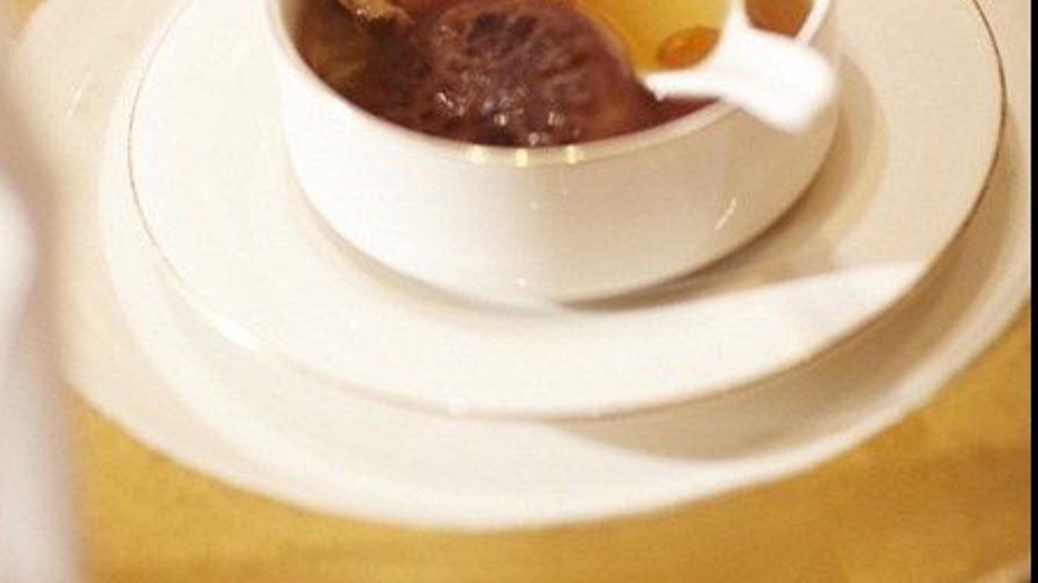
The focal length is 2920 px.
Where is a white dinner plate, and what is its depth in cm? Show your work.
Pixel: (602, 342)
Endpoints: (163, 258), (985, 175)
Size in pixels = sqrt((985 - 163)^2 + (258 - 175)^2) = 826 px
Physical size ≈ 13.8 cm
Distance = focal length * physical size / size in pixels = 2920 * 13.8 / 826 = 48.8 cm
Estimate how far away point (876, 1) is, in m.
0.527
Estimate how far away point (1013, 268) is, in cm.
48.1
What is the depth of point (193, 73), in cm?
53.0
